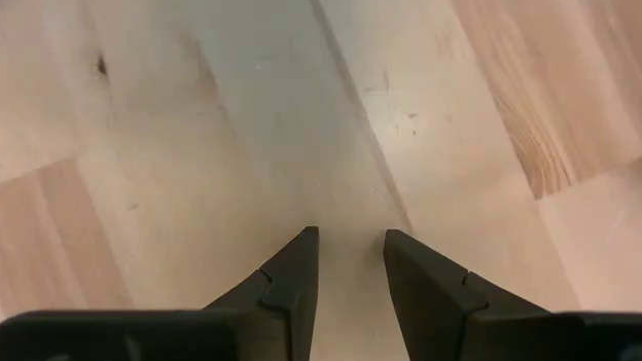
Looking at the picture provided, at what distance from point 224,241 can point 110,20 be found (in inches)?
3.24

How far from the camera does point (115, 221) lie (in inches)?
4.21

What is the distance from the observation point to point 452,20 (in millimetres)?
115

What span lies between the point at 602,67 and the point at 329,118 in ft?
0.32

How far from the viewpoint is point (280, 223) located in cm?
11.0

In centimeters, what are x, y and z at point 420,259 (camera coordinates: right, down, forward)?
(2.4, 1.9, 8.1)

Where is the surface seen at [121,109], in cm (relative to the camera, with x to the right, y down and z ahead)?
(-6.5, -2.3, 10.9)

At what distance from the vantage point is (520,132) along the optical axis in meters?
0.11

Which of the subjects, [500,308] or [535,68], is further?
[535,68]

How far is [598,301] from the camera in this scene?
11.3 cm

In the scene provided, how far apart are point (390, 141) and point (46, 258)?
0.12 m

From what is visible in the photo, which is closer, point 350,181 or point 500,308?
point 500,308

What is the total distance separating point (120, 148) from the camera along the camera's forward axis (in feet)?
0.35

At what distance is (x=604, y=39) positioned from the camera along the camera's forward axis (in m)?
0.12

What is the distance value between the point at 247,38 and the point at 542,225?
0.12 metres

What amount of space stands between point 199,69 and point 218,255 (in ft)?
0.20

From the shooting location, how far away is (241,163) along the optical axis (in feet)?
0.36

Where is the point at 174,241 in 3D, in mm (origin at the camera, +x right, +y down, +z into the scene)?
(-47, 20, 108)

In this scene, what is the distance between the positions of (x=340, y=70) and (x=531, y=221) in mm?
83

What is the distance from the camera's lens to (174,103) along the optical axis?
0.11 meters
